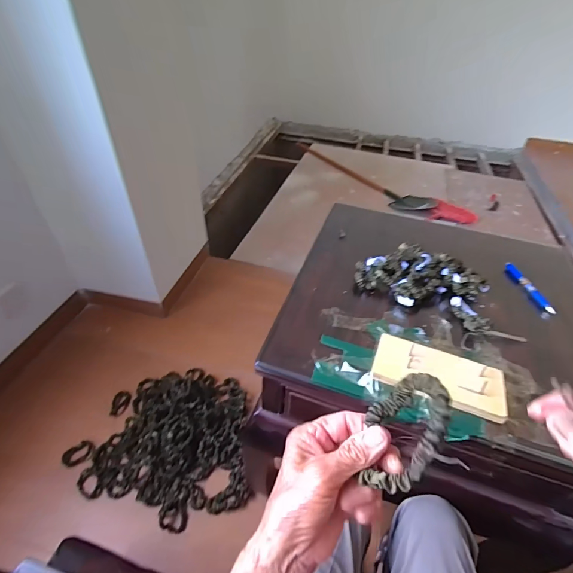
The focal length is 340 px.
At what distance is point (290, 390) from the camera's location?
0.583m

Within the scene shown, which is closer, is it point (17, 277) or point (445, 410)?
point (445, 410)

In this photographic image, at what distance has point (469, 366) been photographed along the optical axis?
20.31 inches

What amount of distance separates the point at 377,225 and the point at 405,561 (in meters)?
0.626

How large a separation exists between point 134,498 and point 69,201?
1.133 meters

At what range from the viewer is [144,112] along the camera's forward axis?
5.062 ft

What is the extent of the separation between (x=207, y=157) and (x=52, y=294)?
1.431m

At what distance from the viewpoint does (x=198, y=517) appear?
2.983 feet

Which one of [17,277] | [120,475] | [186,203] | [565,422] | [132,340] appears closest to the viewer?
[565,422]

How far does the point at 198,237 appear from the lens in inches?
62.80

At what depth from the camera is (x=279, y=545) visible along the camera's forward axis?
228 millimetres

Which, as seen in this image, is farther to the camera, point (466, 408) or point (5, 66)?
point (5, 66)

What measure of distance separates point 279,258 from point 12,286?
1400mm

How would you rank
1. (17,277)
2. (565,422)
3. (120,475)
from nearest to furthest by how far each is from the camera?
1. (565,422)
2. (120,475)
3. (17,277)

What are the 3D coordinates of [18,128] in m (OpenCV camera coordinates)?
(-0.941, -0.557, 1.200)

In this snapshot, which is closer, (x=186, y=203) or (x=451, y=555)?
(x=451, y=555)

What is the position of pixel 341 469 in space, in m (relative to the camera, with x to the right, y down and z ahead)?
(0.039, 0.130, 0.240)

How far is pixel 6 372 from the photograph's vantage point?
1.155 m

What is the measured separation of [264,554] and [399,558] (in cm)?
40.4

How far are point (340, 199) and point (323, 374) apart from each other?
205.9 cm

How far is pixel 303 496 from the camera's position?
0.233 meters

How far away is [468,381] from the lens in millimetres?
499

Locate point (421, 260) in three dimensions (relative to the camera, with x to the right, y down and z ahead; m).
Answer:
(0.270, -0.052, 0.674)
